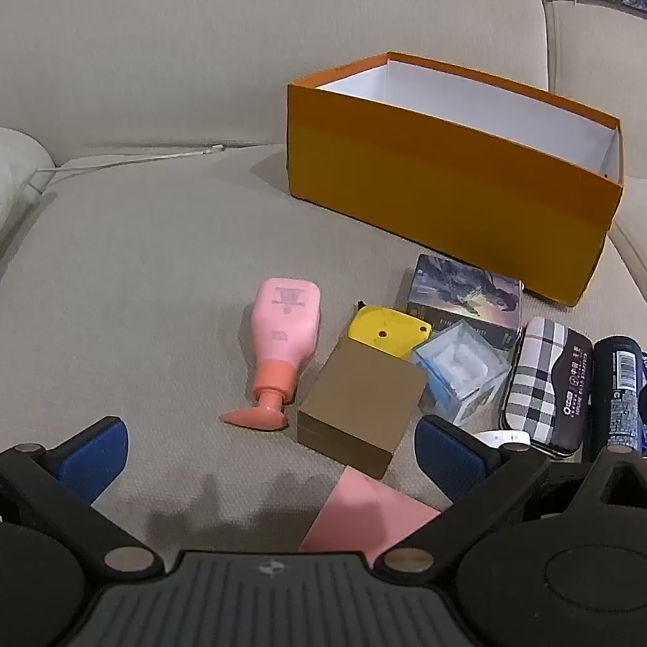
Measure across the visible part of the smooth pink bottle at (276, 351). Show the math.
Physical span: about 10.2 cm
Endpoints: (254, 428), (298, 279)
Span in the image = sqrt((298 - 254)^2 + (428 - 279)^2) = 155 px
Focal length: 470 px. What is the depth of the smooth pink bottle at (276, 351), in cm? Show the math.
Distance from the camera = focal length * physical span / span in the image = 470 * 10.2 / 155 = 30.9 cm
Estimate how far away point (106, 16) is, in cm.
55.6
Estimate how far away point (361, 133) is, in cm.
36.9
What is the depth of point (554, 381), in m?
0.269
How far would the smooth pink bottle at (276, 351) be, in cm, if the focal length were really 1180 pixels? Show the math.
Distance from the camera = focal length * physical span / span in the image = 1180 * 10.2 / 155 = 77.7 cm
